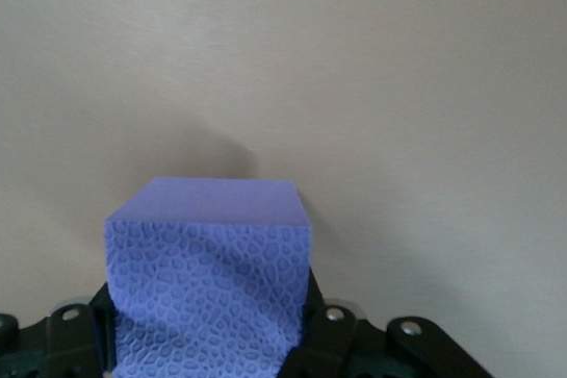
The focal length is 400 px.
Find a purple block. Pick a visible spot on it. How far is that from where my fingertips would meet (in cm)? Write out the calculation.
Where the fingertips would meet: pixel (215, 290), depth ≈ 16.4 cm
Purple block: pixel (208, 253), depth ≈ 11.6 cm
Forward = object depth − fingertip depth = 11.6 − 16.4 = -4.8 cm
Right of the fingertips ≈ 0.1 cm
Down from the fingertips ≈ -2.9 cm
Distance = √(forward² + right² + down²) = √((-4.8)² + 0.1² + (-2.9)²) = 5.6 cm
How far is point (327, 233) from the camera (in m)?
0.20
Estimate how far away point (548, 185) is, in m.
0.20
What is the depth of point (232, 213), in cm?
12.7
